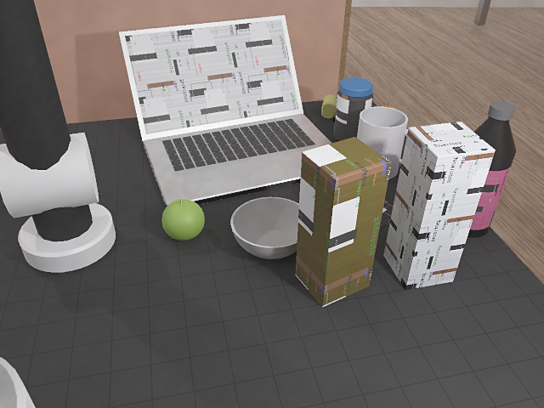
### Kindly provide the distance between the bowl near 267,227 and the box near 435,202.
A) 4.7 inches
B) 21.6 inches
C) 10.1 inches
C) 10.1 inches

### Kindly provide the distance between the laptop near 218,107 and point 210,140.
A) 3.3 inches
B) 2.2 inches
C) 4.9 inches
A) 3.3 inches

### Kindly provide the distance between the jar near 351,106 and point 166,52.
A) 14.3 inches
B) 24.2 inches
A) 14.3 inches

